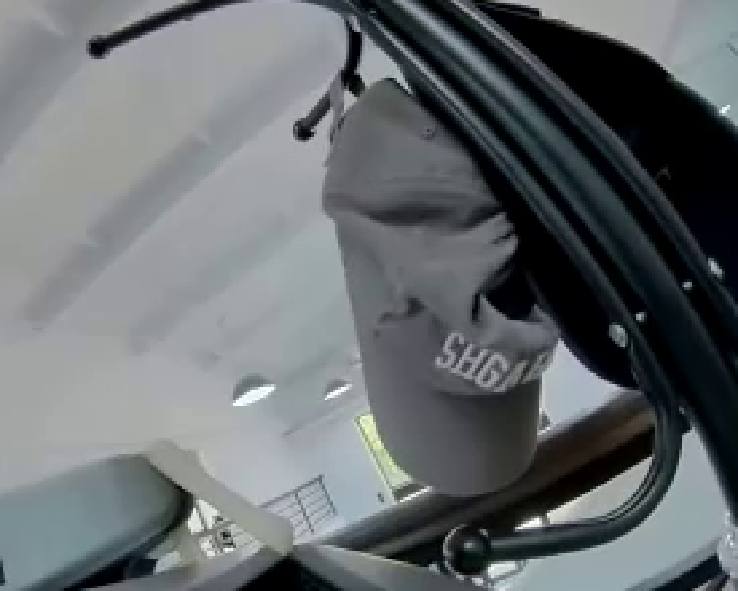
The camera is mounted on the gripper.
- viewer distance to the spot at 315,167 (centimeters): 386.0
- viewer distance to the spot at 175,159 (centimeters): 296.8
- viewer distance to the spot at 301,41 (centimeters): 277.2
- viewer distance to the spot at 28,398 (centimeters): 319.8
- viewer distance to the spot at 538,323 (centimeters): 19.8
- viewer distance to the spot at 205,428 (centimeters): 510.1
